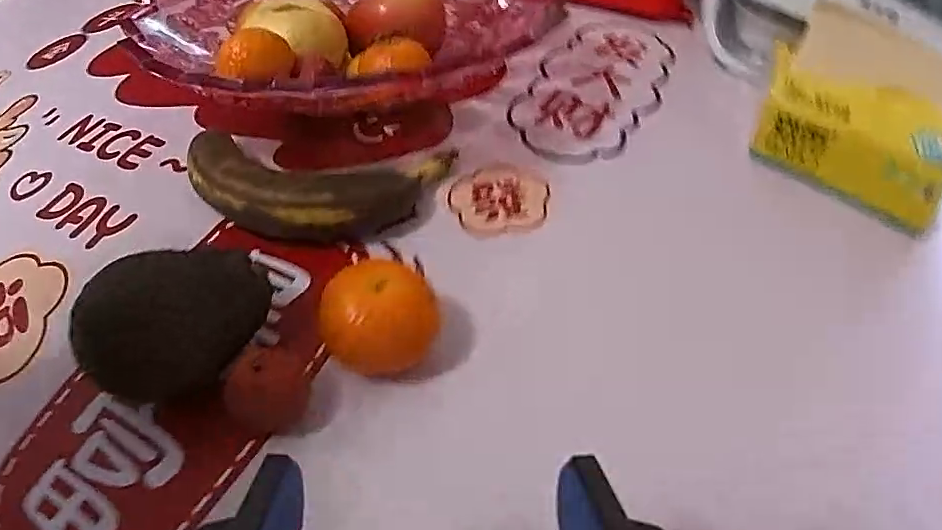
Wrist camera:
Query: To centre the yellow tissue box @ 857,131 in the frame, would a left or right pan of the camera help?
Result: right
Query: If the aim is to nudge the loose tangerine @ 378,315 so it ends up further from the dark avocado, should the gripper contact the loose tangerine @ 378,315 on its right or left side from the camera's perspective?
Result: left
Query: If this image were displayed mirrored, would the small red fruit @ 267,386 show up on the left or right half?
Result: right
